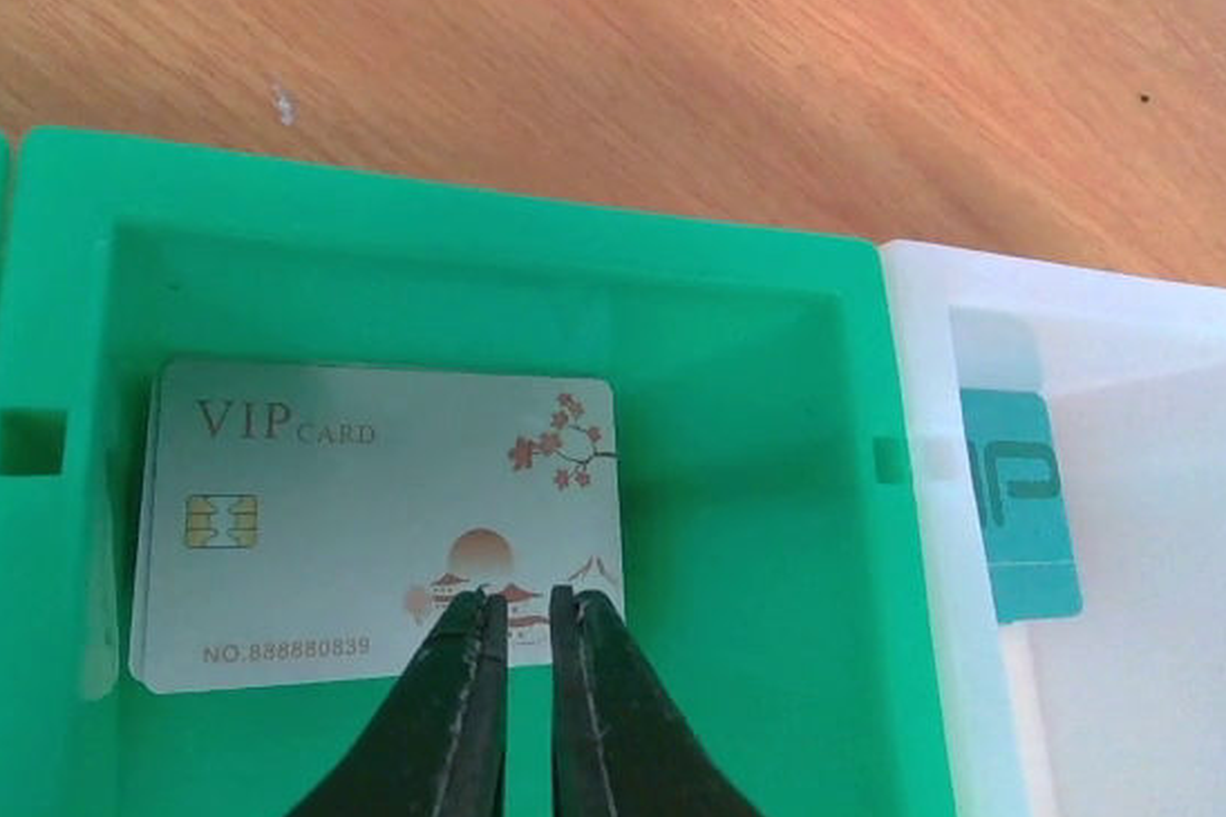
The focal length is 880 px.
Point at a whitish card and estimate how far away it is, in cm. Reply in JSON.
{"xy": [332, 502], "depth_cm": 15.3}
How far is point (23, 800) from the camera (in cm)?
8.1
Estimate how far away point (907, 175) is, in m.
0.257
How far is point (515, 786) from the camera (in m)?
0.168
